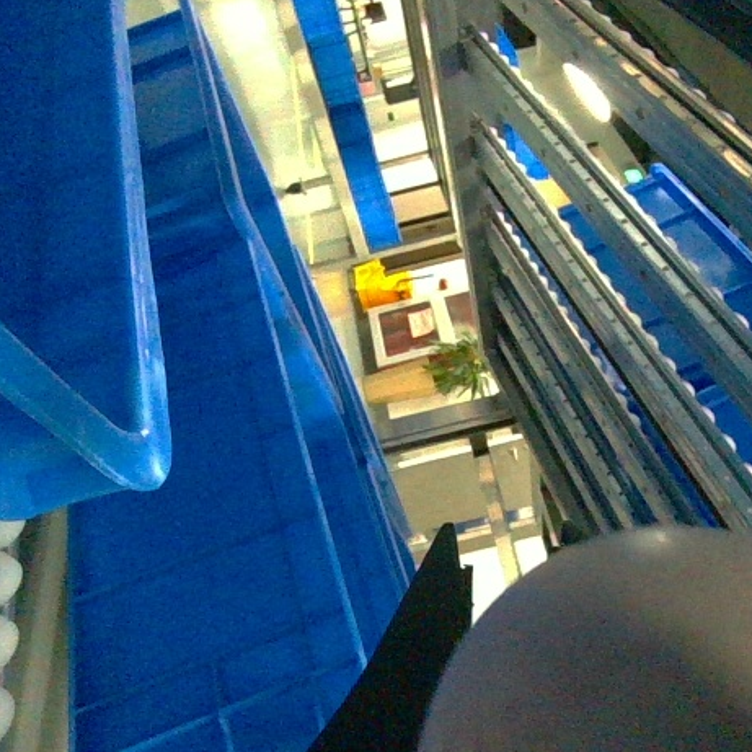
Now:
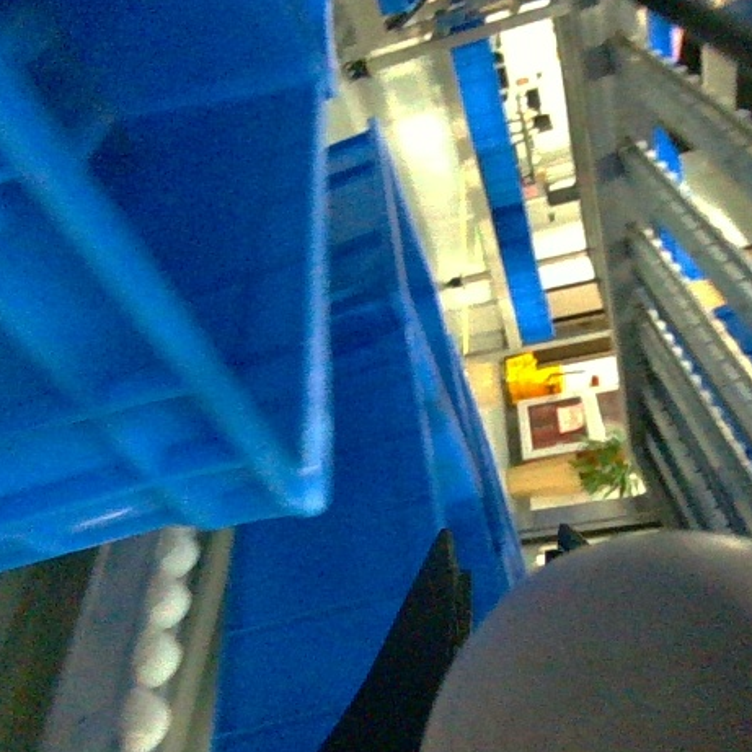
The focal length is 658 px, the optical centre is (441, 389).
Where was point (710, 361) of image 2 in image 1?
[558, 262]
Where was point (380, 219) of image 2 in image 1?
[204, 117]
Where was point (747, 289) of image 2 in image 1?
[593, 188]
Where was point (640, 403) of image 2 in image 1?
[491, 306]
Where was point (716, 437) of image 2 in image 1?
[564, 336]
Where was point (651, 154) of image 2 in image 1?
[494, 46]
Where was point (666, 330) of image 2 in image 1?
[513, 232]
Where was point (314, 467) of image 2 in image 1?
[151, 426]
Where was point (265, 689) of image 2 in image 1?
[128, 651]
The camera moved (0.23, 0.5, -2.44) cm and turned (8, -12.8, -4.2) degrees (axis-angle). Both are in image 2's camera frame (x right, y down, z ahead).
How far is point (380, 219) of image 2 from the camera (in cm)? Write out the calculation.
Match in image 1: (204, 117)
Lens distortion: small
Without the rotation = (204, 117) rotated by (-8, 12.8, 4.2) degrees = (382, 220)
Disparity in x = 382 - 380 = 2 px, too small to triangulate
Depth by eye ≈ 72.5 cm
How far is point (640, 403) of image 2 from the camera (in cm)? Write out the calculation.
Match in image 1: (491, 306)
Lens distortion: small
Without the rotation = (491, 306) rotated by (-8, 12.8, 4.2) degrees = (646, 407)
Disparity in x = 646 - 640 = 6 px, too small to triangulate
Depth by eye ≈ 126.0 cm
